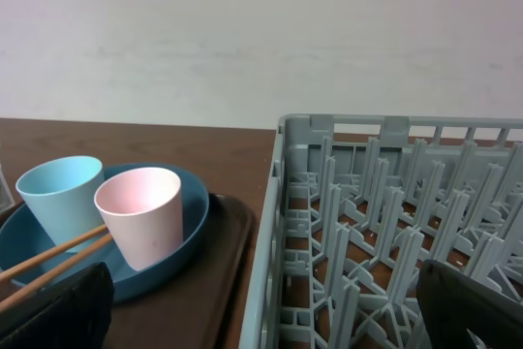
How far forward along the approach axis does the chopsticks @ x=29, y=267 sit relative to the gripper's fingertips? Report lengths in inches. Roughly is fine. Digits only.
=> 5
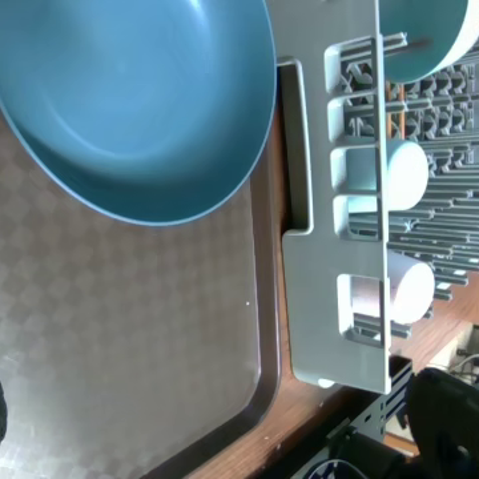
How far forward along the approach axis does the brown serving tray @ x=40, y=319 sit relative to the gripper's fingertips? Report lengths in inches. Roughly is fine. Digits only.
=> 6
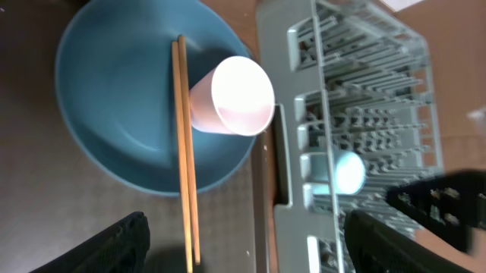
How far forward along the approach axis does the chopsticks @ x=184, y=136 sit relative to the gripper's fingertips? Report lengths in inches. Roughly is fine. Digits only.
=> 6
